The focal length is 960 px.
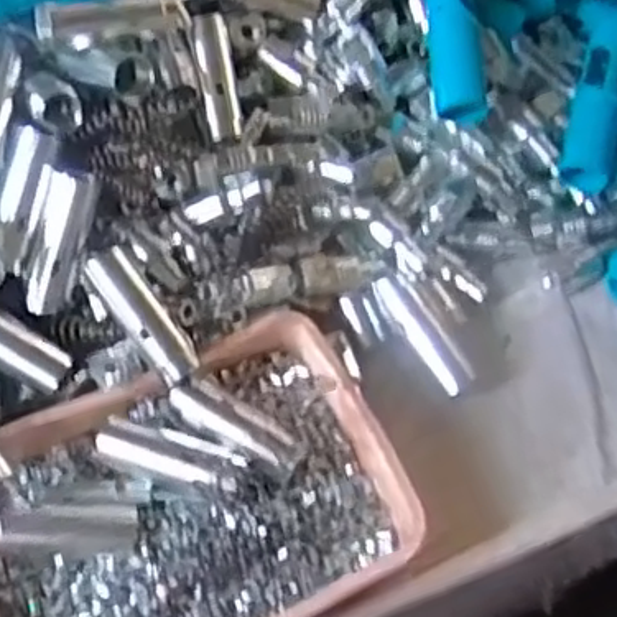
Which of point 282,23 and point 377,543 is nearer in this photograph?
point 377,543

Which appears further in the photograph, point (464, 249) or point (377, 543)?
point (464, 249)

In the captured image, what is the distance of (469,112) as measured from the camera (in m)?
0.547

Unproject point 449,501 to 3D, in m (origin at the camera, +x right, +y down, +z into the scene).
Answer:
(0.070, 0.094, 0.493)

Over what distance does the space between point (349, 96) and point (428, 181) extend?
7.2cm

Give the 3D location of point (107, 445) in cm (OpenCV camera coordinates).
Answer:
(-9.4, 6.2, 46.0)

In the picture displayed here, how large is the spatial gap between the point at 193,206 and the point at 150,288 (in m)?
0.051

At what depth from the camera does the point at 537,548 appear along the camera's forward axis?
1.594ft

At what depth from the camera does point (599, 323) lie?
553 millimetres

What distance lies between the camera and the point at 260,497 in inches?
18.41

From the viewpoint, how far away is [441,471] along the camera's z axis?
50.1cm

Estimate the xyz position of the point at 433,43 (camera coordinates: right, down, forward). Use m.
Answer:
(0.074, -0.156, 0.549)

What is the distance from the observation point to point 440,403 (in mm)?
513

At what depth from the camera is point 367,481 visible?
1.570 ft

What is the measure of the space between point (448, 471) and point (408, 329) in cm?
7.6

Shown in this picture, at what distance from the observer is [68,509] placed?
1.481 ft

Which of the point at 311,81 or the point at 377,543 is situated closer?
the point at 377,543

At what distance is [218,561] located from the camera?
45.7 cm

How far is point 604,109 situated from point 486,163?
0.086 metres

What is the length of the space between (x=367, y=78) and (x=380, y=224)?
87 mm

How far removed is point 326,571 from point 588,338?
0.202 metres
